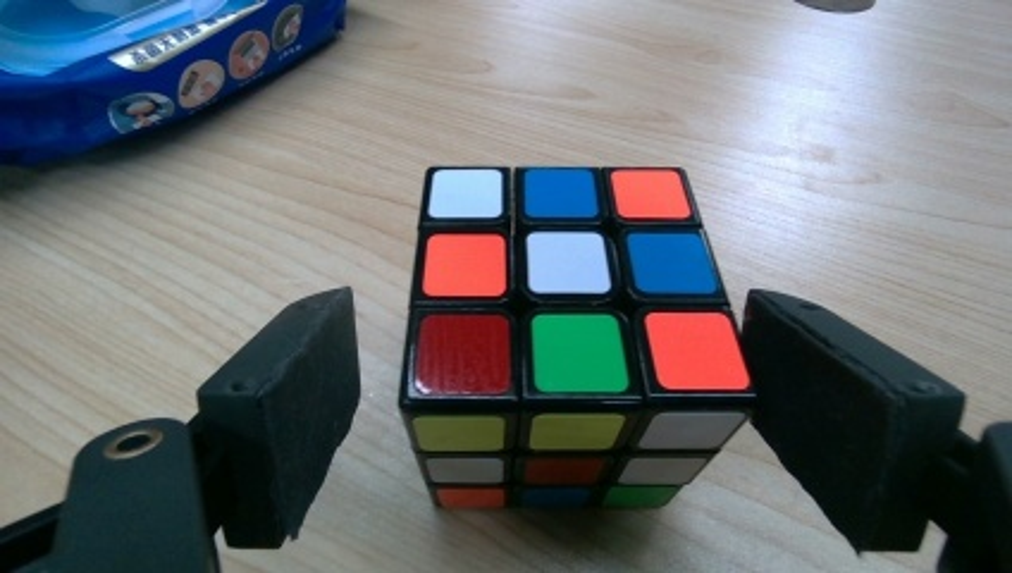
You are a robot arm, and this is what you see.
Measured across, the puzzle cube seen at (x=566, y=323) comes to 4.7 cm.
